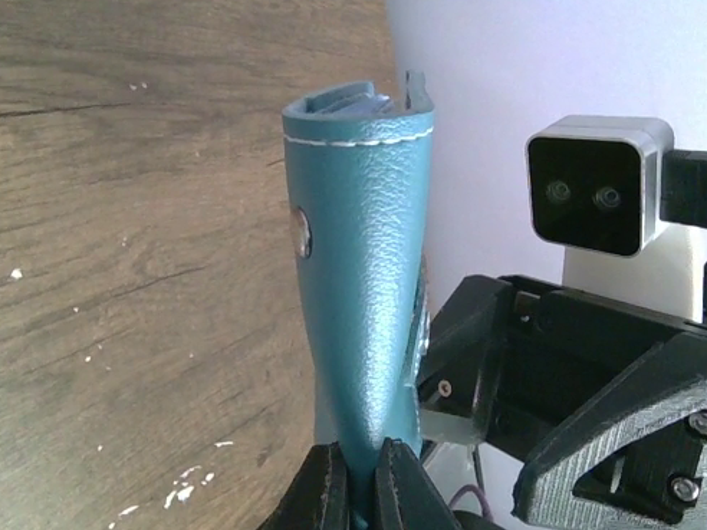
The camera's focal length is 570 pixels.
1. Find out if point (140, 316) is farther than 7 in from the camera
yes
2. i need the depth for point (130, 186)
13 in
3. What distance separates point (380, 308) from the camera?
3 in
